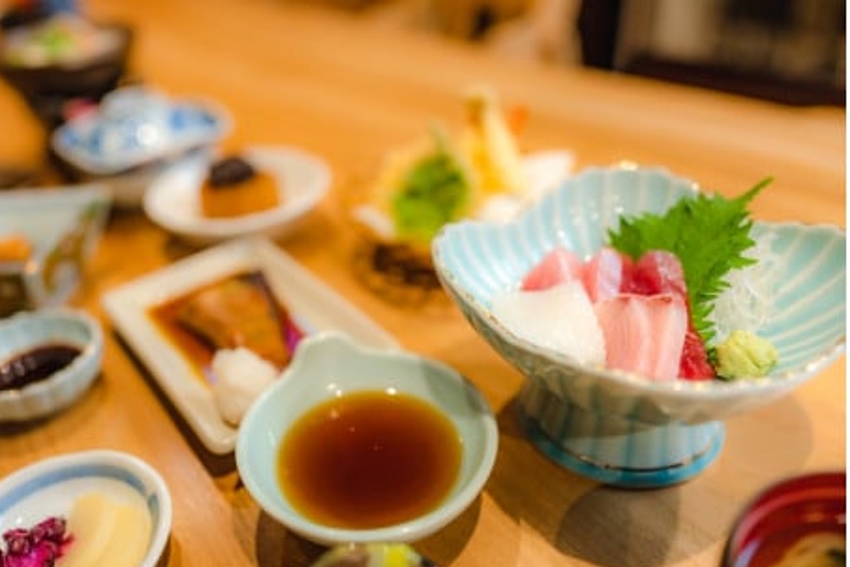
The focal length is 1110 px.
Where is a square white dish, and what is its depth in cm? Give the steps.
Location: (211, 269)
Edge pixels: (128, 344), (338, 295)
Size in the image = sqrt((338 - 128)^2 + (344 - 295)^2) = 216 px
Real size: about 11.2 cm
Distance from the camera = focal length * real size / size in the image = 1110 * 11.2 / 216 = 57.6 cm
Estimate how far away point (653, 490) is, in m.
0.453
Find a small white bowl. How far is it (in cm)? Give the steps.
Location: (355, 374)
Edge pixels: (241, 429), (496, 430)
Size in the image = sqrt((496 - 241)^2 + (430 - 429)^2) = 255 px
Real size: about 10.9 cm
Distance from the camera = focal length * real size / size in the image = 1110 * 10.9 / 255 = 47.4 cm
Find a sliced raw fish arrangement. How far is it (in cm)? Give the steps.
Location: (610, 312)
Edge pixels: (501, 293), (700, 337)
Size in the image = sqrt((700 - 501)^2 + (337 - 293)^2) = 204 px
Real size: about 8.0 cm
Distance from the camera = focal length * real size / size in the image = 1110 * 8.0 / 204 = 43.5 cm
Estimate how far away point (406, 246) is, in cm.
59.3
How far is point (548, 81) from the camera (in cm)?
83.0
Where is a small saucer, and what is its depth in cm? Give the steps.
Location: (271, 222)
Edge pixels: (147, 213), (331, 179)
Size in the image = sqrt((331 - 147)^2 + (213 - 179)^2) = 187 px
Real size: about 11.5 cm
Distance from the camera = focal length * real size / size in the image = 1110 * 11.5 / 187 = 68.3 cm
